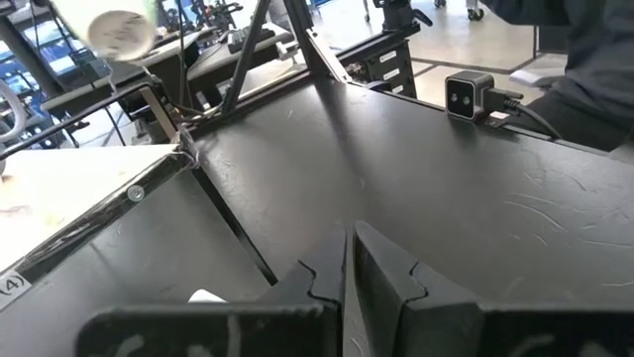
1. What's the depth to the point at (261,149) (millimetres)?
498
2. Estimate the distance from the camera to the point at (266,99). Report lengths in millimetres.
707
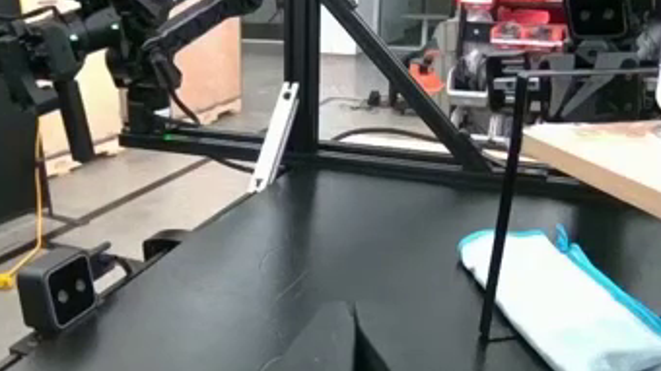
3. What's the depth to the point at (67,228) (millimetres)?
2791
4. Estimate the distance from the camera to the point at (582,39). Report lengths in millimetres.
549
